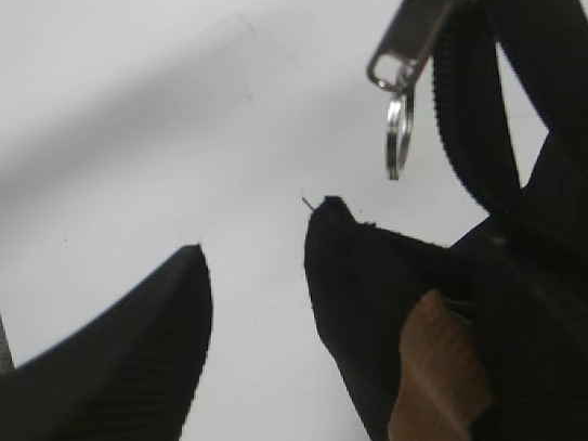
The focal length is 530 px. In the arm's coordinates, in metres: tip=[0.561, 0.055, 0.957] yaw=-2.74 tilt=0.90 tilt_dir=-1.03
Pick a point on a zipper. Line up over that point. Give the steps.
Zipper: pixel (425, 12)
Where the gripper would land: (356, 308)
Gap right in the picture ≈ 0.022 m
Gap up in the picture ≈ 0.031 m
Picture right, in the arm's axes = (cos(yaw), sin(yaw)) = (cos(-2.74), sin(-2.74)) = (-0.920, -0.391)
Picture up, in the arm's axes = (-sin(yaw), cos(yaw)) = (0.391, -0.920)
Move = gap right · picture right + gap up · picture up = 0.022 · (-0.920, -0.391) + 0.031 · (0.391, -0.920) = (-0.008, -0.037) m
Goal = tip + move = (0.561, 0.055) + (-0.008, -0.037) = (0.553, 0.018) m
Distance to move = √((-0.008)² + (-0.037)²) = 0.038 m
Lined up before the move (within 0.02 m)? 0.038 ≥ 0.02, so no
